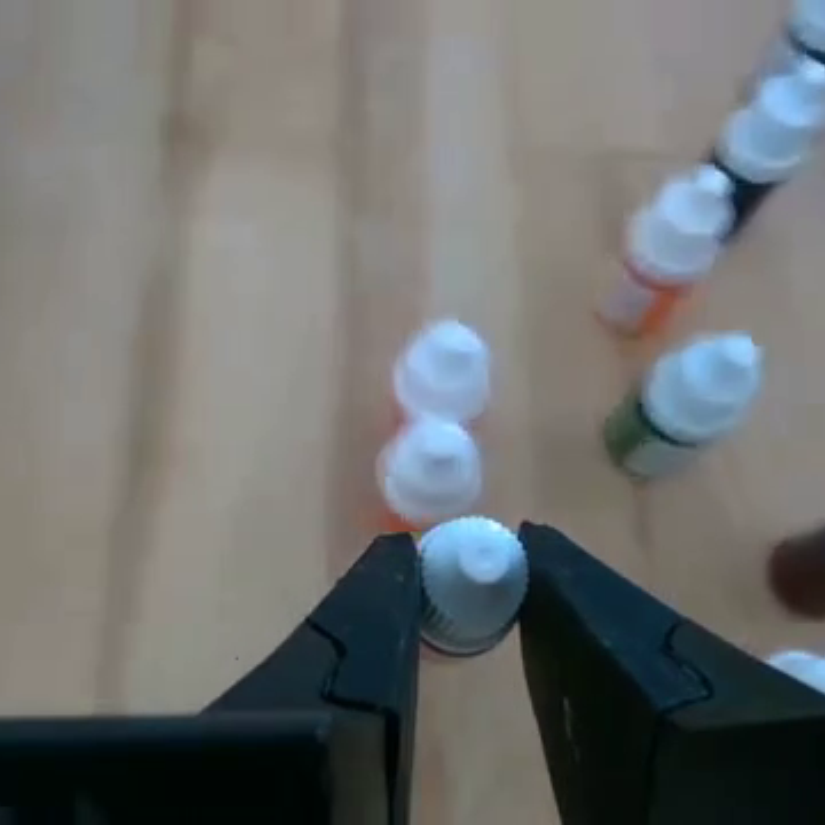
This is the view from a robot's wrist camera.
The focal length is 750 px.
If the two objects were slid sideways until they lined up along the camera's line of sight, which would be blocked from view, the white-capped bottle at (677, 228) or the white cap at (473, 562)?
The white-capped bottle.

Someone behind the camera is looking at the white cap at (473, 562). Which way should they turn their head to see the white-capped bottle at (677, 228), right or left?
Right.

To help a person at the camera spot the white cap at (473, 562), should I tell them it's right or left of the white-capped bottle at (677, 228)?
Left.

